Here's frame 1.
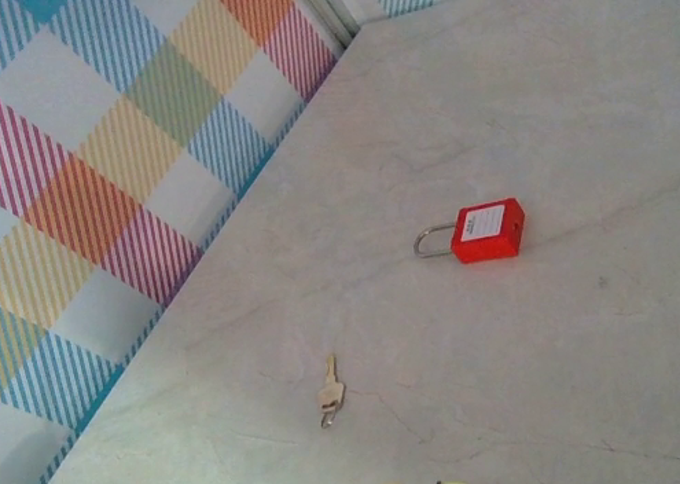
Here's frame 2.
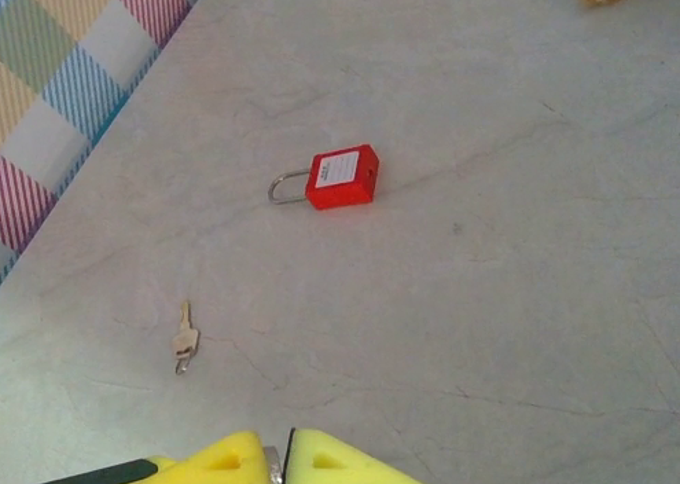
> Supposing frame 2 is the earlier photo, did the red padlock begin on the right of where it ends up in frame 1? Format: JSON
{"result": "no"}
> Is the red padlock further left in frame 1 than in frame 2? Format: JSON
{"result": "no"}
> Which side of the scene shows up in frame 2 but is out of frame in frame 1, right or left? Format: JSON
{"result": "right"}
